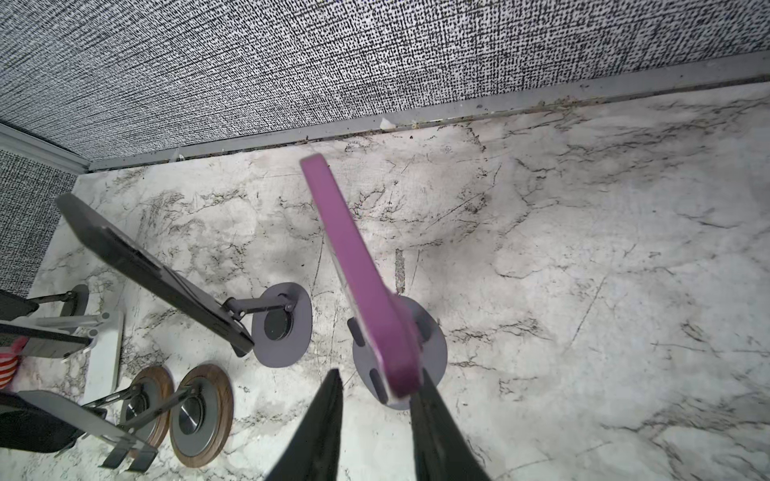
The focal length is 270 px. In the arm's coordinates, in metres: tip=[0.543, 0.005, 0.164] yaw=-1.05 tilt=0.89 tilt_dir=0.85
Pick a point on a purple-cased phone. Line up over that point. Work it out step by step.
Purple-cased phone: at (353, 258)
Spot straight below the gripper: (437, 356)
Offset right in the image: about 0.013 m (as if seen from straight overhead; perspective puts the point's pixel left of the landing spot)
Offset up in the image: about 0.031 m
Image right, in the arm's axes = (cos(yaw), sin(yaw)) = (cos(-1.05), sin(-1.05)) = (0.498, -0.867)
Image up, in the arm's axes = (-sin(yaw), cos(yaw)) = (0.867, 0.498)
Move = offset right * image right + offset up * image up = 0.013 * (0.498, -0.867) + 0.031 * (0.867, 0.498) = (0.033, 0.004) m
Goal = tip + move = (0.543, 0.005) + (0.033, 0.004) = (0.576, 0.009) m
Distance to move = sqrt(0.033^2 + 0.004^2) = 0.033 m
Lined up to begin with (within 0.02 m)? 0.033 >= 0.02, so no
